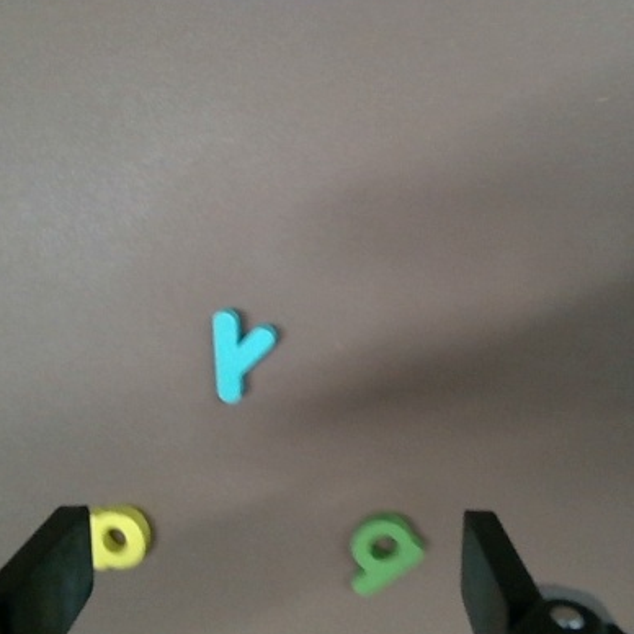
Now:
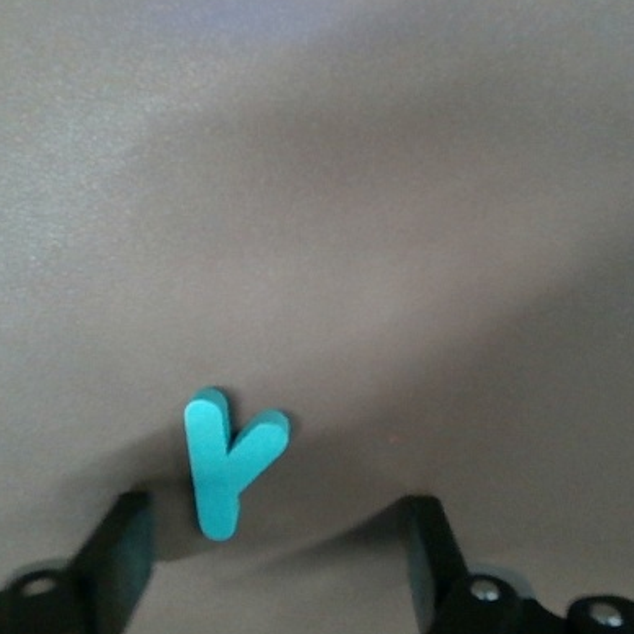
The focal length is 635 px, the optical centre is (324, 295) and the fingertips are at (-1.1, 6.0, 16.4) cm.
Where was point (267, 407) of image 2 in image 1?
[265, 322]
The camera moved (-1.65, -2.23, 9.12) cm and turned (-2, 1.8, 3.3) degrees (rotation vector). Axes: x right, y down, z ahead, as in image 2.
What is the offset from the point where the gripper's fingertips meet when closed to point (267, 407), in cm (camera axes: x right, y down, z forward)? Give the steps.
In image 1: (265, 322)
Lens distortion: small
Corrected for the turn = (265, 322) rotated by (2, -1.8, -3.3) degrees = (246, 304)
Parallax in y = 304 - 407 = -103 px
Pixels from centre = 304 - 295 = 9 px
Depth = (focal length * move down - pixels from centre * move ahead) / parallax = (635 * (-2.23) - 9 * 9.12) / (-103) = (-1416.05 - 82.08) / (-103) = -1498.13 / (-103) = 14.5 cm
Right of the camera = (x - centre x) * depth / focal length = (267 - 324) * 14.5 / 635 = -1.3 cm
Down from the camera = (y - centre y) * depth / focal length = (407 - 295) * 14.5 / 635 = 2.6 cm
Offset = (right, down, depth) - fingertips = (-1.3, 2.6, 14.5) - (-1.1, 6.0, 16.4) = (-0.2, -3.4, -1.9) cm
Would the fingertips close on that exact spot? no
